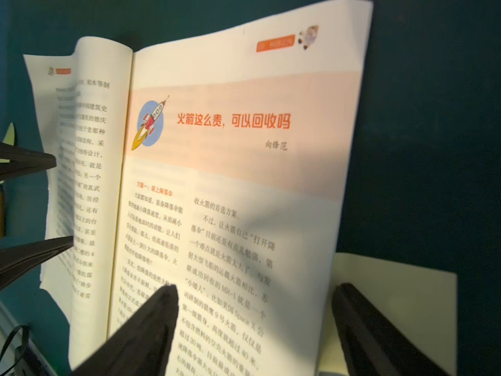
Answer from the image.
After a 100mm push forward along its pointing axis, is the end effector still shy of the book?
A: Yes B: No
B
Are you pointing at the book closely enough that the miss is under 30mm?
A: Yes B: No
B
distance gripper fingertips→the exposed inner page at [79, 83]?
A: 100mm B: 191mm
B
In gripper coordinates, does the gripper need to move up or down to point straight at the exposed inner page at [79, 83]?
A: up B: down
A
